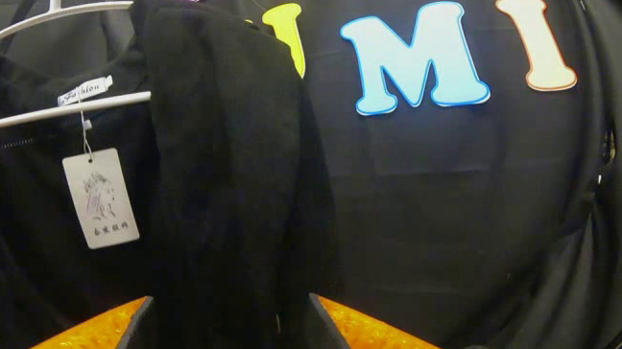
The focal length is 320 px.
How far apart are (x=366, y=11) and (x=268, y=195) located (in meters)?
0.767

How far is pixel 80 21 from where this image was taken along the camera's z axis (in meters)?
0.892

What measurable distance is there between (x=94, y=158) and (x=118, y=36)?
1145 millimetres

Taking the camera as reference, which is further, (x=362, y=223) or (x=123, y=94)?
(x=362, y=223)

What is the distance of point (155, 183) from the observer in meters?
0.221

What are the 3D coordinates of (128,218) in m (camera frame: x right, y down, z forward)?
(-0.151, 0.043, 0.221)

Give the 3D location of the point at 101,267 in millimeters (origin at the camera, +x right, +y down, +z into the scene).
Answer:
(-182, 98, 216)

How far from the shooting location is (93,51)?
0.974m

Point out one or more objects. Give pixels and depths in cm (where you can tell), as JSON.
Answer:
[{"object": "paper tag", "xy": [101, 197], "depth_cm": 20.6}, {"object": "hanger", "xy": [51, 14]}]

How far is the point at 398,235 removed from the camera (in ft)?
2.609

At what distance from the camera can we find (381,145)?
30.42 inches

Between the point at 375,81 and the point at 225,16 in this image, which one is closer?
the point at 225,16

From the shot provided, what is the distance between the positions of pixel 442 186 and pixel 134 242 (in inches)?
28.10

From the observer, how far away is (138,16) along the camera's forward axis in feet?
0.575

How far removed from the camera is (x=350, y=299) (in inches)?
33.83

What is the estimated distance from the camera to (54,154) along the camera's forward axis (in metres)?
0.182

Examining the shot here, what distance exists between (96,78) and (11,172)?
12.0 centimetres

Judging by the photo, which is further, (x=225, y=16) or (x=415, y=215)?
(x=415, y=215)
